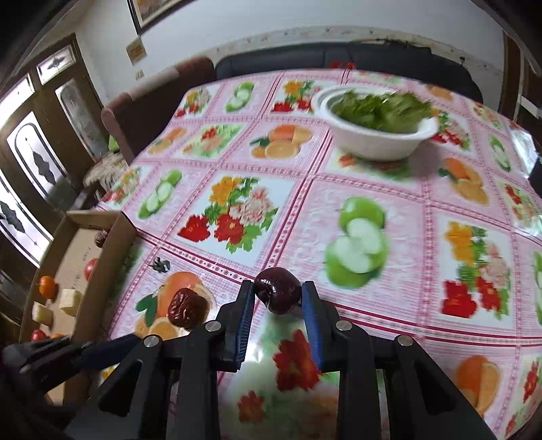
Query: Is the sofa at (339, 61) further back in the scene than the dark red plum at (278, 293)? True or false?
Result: True
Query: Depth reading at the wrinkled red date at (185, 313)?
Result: Estimated at 13.2 cm.
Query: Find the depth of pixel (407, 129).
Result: That's 17.5 cm.
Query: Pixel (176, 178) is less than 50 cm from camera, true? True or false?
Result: True
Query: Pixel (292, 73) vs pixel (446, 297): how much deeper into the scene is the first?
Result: I'd say 20.1 cm.
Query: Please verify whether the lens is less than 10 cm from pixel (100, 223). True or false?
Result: False
